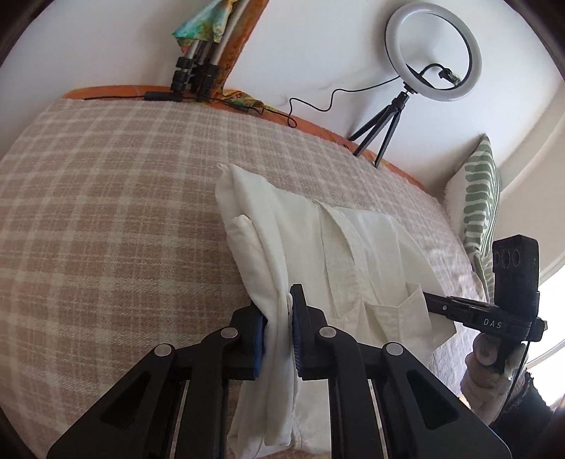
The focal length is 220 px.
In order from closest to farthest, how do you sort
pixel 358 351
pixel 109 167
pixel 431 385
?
pixel 431 385, pixel 358 351, pixel 109 167

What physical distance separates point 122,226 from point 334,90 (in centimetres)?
46.2

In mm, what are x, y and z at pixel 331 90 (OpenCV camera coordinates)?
(118, -316, 395)

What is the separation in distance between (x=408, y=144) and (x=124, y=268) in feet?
2.490

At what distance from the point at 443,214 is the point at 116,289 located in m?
0.912

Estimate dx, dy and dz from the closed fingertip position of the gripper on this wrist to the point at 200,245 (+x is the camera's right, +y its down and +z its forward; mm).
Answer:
(-64, -25, 38)

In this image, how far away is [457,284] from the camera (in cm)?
37.9

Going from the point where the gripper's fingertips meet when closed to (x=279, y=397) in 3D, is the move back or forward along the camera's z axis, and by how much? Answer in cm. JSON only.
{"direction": "back", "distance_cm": 4.5}

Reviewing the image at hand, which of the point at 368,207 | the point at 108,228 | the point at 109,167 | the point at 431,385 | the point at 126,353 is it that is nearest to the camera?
the point at 431,385

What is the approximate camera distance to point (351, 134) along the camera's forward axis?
0.512m

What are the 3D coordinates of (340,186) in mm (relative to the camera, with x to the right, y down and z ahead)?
(98, -74, 328)

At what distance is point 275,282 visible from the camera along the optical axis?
106 millimetres

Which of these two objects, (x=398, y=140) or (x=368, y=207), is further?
(x=398, y=140)

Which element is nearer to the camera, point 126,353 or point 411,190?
point 126,353

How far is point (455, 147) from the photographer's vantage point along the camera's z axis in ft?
1.918

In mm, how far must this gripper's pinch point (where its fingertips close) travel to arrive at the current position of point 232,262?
59

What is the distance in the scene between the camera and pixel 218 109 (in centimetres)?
31.1

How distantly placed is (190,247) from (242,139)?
18.7cm

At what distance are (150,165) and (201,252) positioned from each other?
0.380 ft

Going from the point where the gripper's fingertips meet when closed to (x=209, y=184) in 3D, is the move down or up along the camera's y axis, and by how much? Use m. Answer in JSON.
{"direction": "up", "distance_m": 0.085}

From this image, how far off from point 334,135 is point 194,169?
395mm

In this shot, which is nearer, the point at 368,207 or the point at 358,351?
the point at 358,351

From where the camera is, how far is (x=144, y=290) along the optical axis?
0.422 ft

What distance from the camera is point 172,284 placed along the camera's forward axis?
14.1 centimetres

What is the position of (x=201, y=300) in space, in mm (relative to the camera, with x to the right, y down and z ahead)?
(-56, 48, 144)

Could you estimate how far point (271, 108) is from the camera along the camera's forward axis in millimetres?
404

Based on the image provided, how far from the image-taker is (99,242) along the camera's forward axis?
0.128 metres
